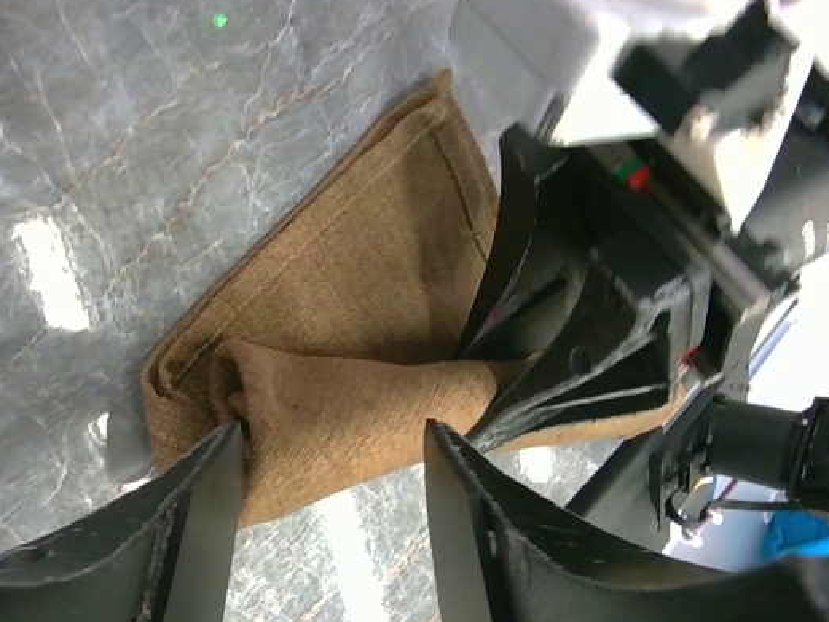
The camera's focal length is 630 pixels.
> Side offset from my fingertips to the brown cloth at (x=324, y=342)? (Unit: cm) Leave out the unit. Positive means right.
-0.3
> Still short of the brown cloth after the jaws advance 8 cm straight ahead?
No
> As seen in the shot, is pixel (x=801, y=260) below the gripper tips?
No
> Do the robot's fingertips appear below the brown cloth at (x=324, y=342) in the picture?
Yes
